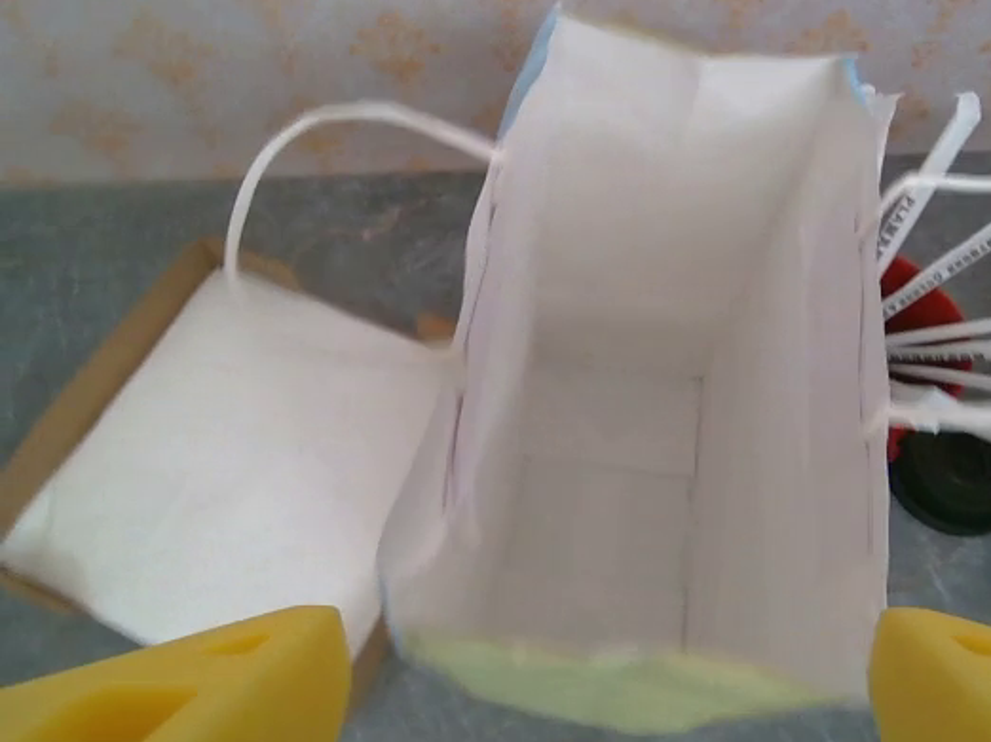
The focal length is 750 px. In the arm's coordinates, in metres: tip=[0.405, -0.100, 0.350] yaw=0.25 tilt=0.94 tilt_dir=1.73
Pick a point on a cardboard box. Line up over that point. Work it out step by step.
Cardboard box: at (82, 401)
Where the gripper would land: (539, 729)
Gap right in the picture ≈ -0.262 m
Gap up in the picture ≈ 0.164 m
Picture right, in the arm's axes = (cos(yaw), sin(yaw)) = (cos(0.25), sin(0.25)) = (0.969, 0.247)
Picture up, in the arm's axes = (-sin(yaw), cos(yaw)) = (-0.247, 0.969)
Move = gap right × picture right + gap up × picture up = -0.262 × (0.969, 0.247) + 0.164 × (-0.247, 0.969) = (-0.294, 0.094) m
New position = tip + move = (0.405, -0.100) + (-0.294, 0.094) = (0.111, -0.006) m
Distance to move = √((-0.294)² + 0.094²) = 0.309 m
Lined up before the move (within 0.02 m)? 0.309 ≥ 0.02, so no
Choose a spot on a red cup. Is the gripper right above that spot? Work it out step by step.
Red cup: at (934, 310)
Where the gripper would land: (539, 729)
Gap right in the picture ≈ 0.203 m
Gap up in the picture ≈ 0.199 m
Picture right, in the arm's axes = (cos(yaw), sin(yaw)) = (cos(0.25), sin(0.25)) = (0.969, 0.247)
Picture up, in the arm's axes = (-sin(yaw), cos(yaw)) = (-0.247, 0.969)
Move = gap right × picture right + gap up × picture up = 0.203 × (0.969, 0.247) + 0.199 × (-0.247, 0.969) = (0.148, 0.243) m
New position = tip + move = (0.405, -0.100) + (0.148, 0.243) = (0.553, 0.143) m
Distance to move = √(0.148² + 0.243²) = 0.285 m
Lined up (within 0.02 m)? 0.285 ≥ 0.02, so no
